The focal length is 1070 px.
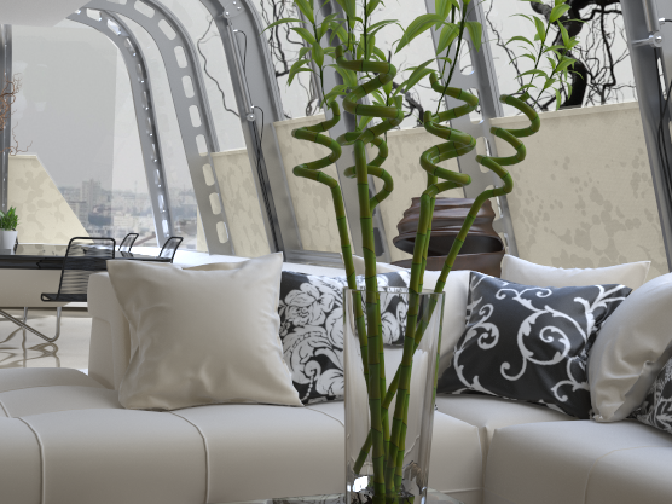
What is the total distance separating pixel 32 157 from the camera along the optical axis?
11748 millimetres

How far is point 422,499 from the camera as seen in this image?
2.10m

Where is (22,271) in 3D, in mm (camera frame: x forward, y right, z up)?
(8033, -2391, -149)

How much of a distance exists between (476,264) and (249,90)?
4.11m

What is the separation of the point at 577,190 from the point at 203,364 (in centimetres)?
320

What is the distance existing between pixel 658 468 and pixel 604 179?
3.08 m

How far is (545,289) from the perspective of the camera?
3826mm

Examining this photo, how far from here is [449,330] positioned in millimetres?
3905

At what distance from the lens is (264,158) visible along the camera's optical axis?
908 cm

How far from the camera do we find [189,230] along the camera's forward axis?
1190 cm

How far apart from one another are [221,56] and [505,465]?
7161 millimetres

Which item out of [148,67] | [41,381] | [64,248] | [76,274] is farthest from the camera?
[148,67]

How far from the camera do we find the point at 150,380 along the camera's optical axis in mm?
3311

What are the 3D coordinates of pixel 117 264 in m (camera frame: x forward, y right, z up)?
(3.57, -0.74, -0.04)

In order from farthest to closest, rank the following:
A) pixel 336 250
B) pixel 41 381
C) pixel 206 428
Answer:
pixel 336 250 > pixel 41 381 > pixel 206 428

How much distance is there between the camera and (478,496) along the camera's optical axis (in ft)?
11.1

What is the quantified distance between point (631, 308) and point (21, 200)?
9546mm

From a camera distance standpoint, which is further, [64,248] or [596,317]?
[64,248]

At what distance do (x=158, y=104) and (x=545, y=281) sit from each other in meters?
8.24

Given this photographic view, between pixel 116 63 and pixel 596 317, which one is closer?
pixel 596 317

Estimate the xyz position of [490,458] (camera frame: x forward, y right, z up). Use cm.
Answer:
(337, 47, -64)

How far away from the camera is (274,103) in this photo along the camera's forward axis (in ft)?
29.7
